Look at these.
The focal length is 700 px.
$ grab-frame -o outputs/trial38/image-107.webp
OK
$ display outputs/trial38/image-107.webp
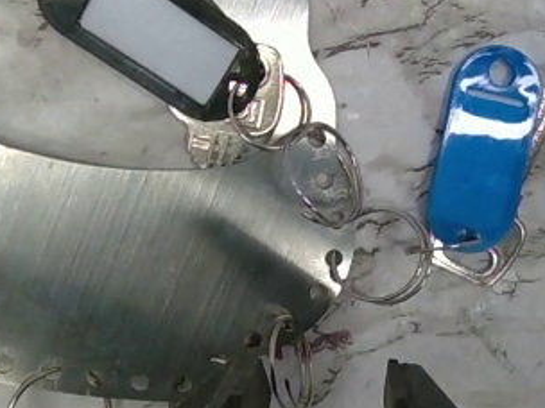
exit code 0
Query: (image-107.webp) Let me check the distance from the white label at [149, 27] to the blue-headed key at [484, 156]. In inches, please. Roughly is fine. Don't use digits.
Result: Three inches
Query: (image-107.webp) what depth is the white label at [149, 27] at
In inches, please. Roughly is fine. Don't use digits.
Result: Six inches
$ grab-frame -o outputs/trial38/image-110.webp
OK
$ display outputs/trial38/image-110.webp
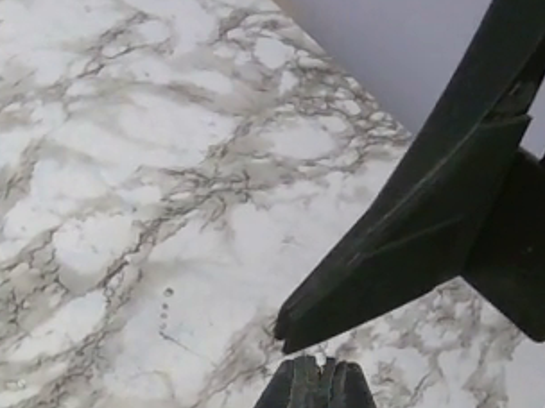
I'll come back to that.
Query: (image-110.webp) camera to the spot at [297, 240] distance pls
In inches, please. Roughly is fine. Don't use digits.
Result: Twenty-three inches
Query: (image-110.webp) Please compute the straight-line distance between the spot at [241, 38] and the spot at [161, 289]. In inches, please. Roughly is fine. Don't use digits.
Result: Thirteen inches
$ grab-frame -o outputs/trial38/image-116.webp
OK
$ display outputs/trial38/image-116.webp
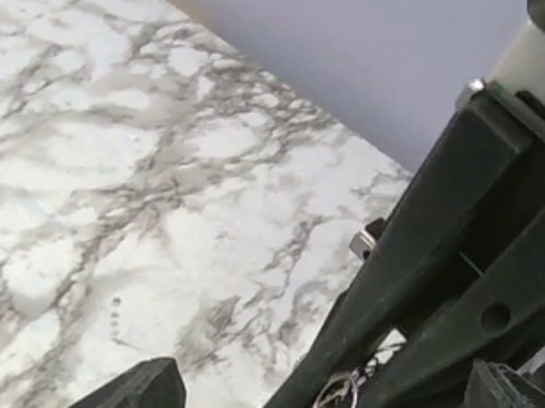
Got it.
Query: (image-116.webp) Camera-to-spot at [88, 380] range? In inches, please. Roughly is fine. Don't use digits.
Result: Twenty inches
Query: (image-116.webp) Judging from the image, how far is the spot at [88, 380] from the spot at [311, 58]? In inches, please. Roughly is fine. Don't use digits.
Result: Nineteen inches
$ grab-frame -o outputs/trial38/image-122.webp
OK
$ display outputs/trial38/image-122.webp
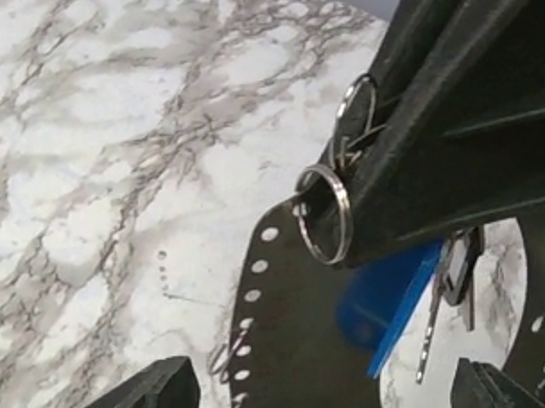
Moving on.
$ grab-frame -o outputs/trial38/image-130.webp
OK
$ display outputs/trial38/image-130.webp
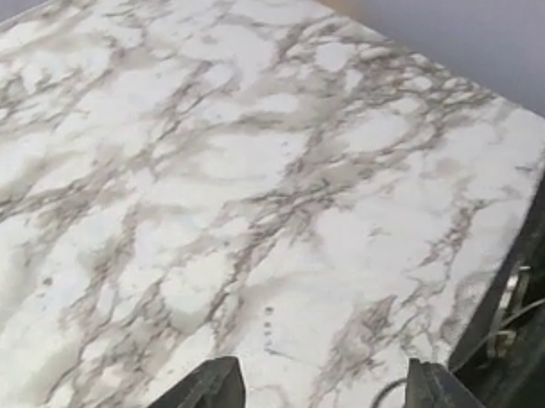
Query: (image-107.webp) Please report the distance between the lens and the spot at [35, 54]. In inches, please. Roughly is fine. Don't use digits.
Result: Six inches
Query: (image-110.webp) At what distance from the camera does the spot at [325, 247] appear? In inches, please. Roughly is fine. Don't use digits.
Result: Twenty-three inches
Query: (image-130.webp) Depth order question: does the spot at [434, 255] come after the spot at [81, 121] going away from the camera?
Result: Nope
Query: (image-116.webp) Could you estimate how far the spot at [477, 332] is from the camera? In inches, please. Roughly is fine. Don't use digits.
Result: Eight inches
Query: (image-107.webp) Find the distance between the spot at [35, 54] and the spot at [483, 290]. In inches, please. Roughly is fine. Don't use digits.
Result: Five inches
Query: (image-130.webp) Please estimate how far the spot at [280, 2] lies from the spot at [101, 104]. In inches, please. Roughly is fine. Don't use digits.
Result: Ten inches
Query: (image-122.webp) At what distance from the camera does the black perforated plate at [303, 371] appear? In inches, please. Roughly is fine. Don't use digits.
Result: Eight inches
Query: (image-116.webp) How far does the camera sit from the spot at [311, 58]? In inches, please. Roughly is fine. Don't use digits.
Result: Thirty-three inches
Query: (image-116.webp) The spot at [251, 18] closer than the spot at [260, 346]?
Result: Nope
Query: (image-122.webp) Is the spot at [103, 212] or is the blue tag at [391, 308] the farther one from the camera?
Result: The spot at [103, 212]
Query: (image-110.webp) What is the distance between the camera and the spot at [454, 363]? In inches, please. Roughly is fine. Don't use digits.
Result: Twenty-two inches
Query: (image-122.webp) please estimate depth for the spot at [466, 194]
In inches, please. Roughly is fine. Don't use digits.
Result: Seven inches
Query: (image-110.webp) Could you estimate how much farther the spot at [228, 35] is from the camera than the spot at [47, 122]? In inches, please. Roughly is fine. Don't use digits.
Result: Seven inches
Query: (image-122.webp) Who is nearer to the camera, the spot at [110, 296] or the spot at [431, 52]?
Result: The spot at [431, 52]
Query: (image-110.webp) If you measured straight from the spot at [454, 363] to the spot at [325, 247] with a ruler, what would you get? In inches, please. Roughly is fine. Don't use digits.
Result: Six inches
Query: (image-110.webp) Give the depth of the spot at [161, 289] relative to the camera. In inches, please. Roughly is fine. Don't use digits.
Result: Twenty inches
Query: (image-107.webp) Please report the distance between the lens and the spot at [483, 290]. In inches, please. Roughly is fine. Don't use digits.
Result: Seven inches
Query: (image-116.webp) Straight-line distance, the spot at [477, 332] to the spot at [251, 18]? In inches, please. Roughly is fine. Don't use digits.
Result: Twenty-eight inches
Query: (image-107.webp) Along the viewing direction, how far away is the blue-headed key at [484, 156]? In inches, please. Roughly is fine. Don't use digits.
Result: Six inches
